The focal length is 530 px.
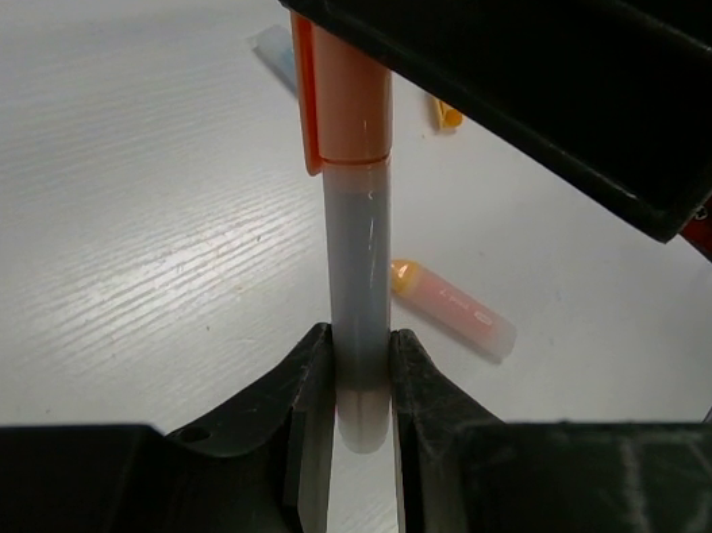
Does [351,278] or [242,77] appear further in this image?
[242,77]

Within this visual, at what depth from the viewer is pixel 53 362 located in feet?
0.76

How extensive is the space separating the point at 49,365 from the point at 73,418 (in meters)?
0.03

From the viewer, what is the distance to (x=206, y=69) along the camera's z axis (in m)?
0.32

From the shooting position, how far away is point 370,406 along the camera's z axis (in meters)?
0.13

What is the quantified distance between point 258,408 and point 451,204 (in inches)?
11.31

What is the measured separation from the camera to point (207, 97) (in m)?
0.31

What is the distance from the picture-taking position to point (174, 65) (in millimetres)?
311

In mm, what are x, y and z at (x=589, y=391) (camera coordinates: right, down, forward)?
(155, 83, 340)

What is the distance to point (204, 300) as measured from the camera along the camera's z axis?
0.27 meters

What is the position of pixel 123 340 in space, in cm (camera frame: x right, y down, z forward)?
(-10.6, 3.4, 24.5)

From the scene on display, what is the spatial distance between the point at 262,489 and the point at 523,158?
0.40 metres

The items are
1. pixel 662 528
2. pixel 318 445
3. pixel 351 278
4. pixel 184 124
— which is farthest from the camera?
pixel 184 124

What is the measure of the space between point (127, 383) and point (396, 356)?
167mm

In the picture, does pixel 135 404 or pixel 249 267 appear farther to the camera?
pixel 249 267

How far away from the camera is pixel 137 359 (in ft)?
0.80

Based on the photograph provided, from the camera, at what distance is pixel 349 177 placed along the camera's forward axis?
11.0 centimetres

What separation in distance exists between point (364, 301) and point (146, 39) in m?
0.26

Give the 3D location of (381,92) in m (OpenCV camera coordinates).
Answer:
(0.005, -0.034, 0.104)

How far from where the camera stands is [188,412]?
24.3 cm

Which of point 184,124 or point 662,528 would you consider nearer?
point 662,528

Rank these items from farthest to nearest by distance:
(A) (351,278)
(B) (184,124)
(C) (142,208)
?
(B) (184,124), (C) (142,208), (A) (351,278)

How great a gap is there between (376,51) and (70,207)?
0.716 ft
